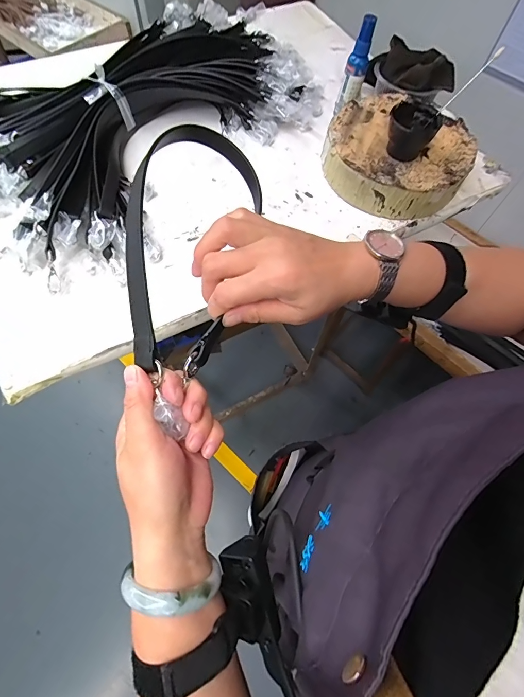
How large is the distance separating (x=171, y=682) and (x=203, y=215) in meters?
0.467

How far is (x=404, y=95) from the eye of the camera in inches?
20.57

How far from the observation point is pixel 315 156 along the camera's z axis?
0.548 meters

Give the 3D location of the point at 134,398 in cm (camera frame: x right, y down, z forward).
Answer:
(-8.5, 3.3, 23.6)

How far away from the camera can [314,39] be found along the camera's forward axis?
690 mm

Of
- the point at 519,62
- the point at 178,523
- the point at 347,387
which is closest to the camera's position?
the point at 178,523

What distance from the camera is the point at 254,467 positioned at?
1.265 metres

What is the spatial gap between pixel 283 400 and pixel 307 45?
3.262ft

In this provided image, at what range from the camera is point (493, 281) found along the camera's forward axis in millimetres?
307

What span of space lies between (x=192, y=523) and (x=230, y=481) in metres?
1.064

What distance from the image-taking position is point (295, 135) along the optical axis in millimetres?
560

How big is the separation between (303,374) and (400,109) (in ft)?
3.163

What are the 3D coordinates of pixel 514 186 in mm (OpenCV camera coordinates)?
(606, -389, 861)

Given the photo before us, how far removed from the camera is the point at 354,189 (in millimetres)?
480

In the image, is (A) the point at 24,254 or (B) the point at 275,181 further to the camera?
(B) the point at 275,181

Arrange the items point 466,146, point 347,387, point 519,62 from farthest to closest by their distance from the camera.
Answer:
point 347,387 → point 519,62 → point 466,146

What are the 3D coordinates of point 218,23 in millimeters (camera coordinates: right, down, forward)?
(-76, -565, 606)

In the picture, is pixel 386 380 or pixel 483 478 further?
pixel 386 380

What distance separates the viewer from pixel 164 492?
22.1cm

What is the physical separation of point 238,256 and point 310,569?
0.197 m

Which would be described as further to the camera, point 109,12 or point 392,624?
point 109,12

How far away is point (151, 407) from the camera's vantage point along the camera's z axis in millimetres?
237

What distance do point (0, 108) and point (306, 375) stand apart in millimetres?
1089
